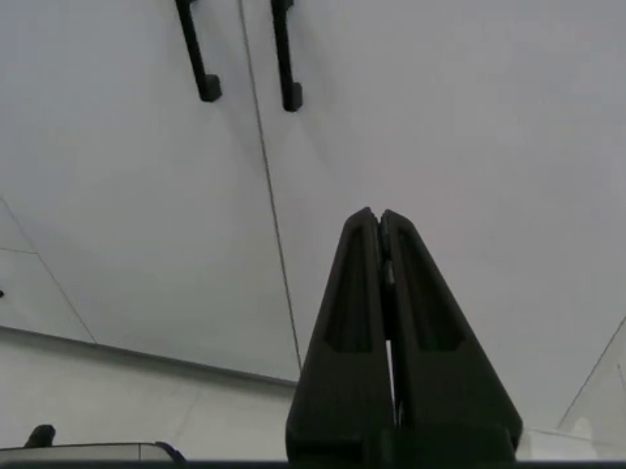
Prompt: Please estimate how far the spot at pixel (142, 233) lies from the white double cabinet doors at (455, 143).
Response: 406 millimetres

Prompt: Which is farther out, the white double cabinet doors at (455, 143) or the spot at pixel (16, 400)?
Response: The spot at pixel (16, 400)

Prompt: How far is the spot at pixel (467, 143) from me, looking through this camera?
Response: 351 millimetres

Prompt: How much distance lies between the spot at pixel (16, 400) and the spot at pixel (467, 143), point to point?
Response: 920 millimetres

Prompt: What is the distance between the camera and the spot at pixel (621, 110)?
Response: 298 millimetres

